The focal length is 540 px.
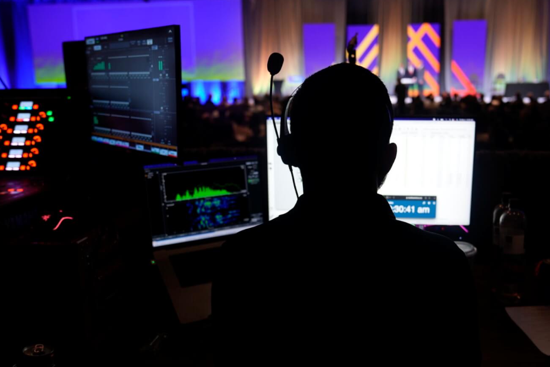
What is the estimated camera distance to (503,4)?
1187 cm

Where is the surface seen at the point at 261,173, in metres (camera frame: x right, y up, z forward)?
(-0.04, 0.03, 1.75)

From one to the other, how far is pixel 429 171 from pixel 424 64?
11.7m

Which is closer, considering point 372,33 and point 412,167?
point 412,167

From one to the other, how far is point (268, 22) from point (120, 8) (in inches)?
141

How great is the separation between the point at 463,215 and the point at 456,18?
38.6ft

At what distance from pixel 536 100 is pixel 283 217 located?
426 inches

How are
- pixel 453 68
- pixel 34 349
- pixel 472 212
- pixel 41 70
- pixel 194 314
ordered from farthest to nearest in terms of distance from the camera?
pixel 41 70 → pixel 453 68 → pixel 472 212 → pixel 194 314 → pixel 34 349

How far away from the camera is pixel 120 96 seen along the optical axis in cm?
181

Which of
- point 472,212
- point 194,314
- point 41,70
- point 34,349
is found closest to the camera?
point 34,349

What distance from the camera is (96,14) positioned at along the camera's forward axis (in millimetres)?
13750

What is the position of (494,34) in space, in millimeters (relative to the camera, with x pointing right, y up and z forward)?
(4994, 3386, 12006)

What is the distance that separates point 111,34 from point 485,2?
39.9 feet

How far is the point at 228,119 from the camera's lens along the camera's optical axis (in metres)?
7.84

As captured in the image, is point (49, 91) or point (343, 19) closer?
point (49, 91)

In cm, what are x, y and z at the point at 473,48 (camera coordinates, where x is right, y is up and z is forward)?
(456, 310, 1215)

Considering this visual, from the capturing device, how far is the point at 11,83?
14073 millimetres

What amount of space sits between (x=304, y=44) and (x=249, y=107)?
2871 mm

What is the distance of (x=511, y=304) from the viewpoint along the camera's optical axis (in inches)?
58.6

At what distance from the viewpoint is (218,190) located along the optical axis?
1.67 metres

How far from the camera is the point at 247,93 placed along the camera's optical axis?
1339 cm

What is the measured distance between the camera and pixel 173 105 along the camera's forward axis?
157cm

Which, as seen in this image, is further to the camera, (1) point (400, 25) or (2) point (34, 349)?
(1) point (400, 25)
